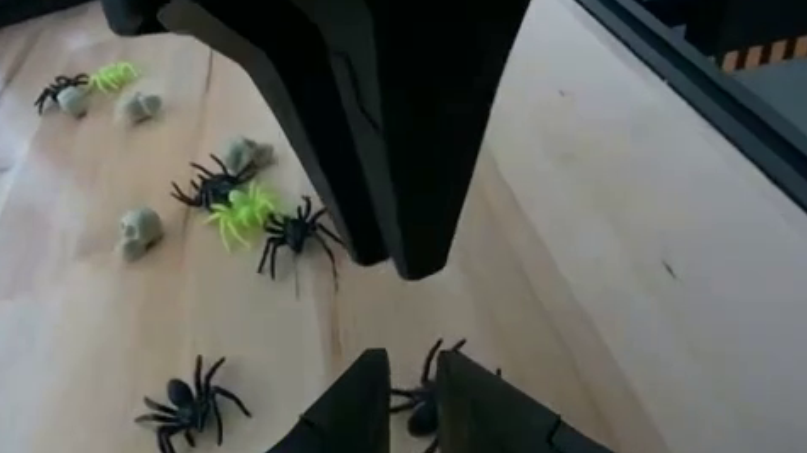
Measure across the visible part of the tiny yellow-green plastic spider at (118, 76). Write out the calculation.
Actual span ≈ 2.7 cm
Edges: (88, 84), (138, 71)
Apparent span = √((138 - 88)² + (84 - 71)²) = 52 px
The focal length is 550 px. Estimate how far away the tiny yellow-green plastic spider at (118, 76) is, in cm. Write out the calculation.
Distance from the camera = focal length · actual span / apparent span = 550 · 2.7 / 52 = 28.6 cm
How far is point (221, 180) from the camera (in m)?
0.214
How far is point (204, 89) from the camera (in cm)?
27.2
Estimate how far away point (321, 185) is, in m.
0.134
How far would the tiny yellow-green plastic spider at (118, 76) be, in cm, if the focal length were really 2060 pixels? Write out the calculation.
Distance from the camera = focal length · actual span / apparent span = 2060 · 2.7 / 52 = 107.0 cm
